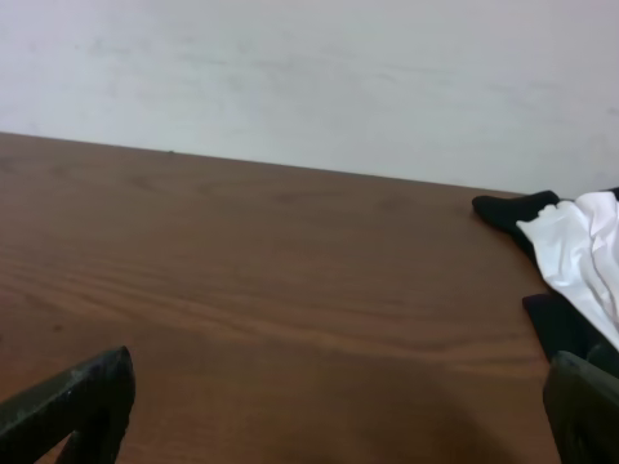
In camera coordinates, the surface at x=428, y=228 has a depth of 48.5cm.
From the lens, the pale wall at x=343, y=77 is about 55.2cm away.
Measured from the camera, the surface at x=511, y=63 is 50.3cm away.
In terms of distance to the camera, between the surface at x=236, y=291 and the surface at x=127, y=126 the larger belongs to the surface at x=127, y=126.
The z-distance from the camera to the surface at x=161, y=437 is 26.0cm.
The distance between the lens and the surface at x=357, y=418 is 27.2cm.
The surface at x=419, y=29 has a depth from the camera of 50.4cm.
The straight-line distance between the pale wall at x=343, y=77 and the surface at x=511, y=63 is 21.2cm.
